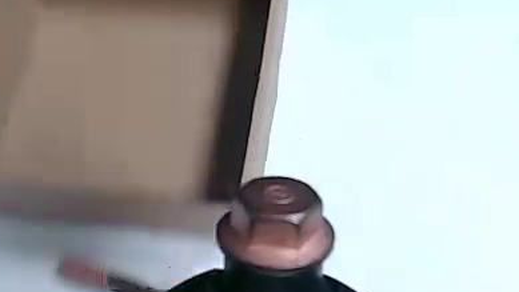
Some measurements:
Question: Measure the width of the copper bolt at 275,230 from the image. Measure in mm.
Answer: About 23 mm.

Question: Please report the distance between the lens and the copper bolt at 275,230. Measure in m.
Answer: About 0.114 m.

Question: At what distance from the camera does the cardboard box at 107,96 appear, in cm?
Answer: About 33.5 cm.

